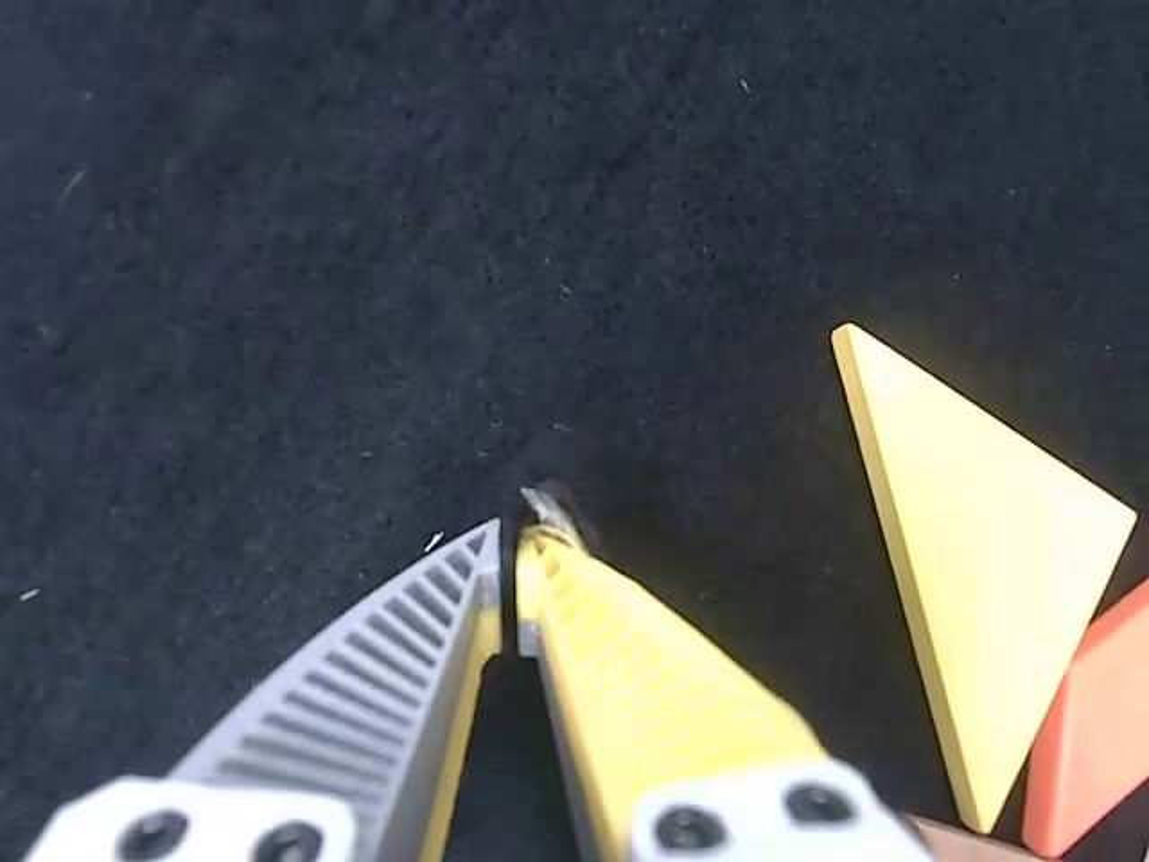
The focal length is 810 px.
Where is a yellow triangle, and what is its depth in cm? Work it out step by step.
Location: (970, 559)
Edges: (895, 584), (1135, 520)
Size in pixels = sqrt((1135 - 895)**2 + (584 - 520)**2) = 248 px
Actual size ~ 4.8 cm
Distance from the camera = focal length * actual size / size in pixels = 810 * 4.8 / 248 = 15.7 cm
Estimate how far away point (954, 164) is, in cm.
17.0
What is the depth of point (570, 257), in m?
0.16
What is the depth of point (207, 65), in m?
0.15
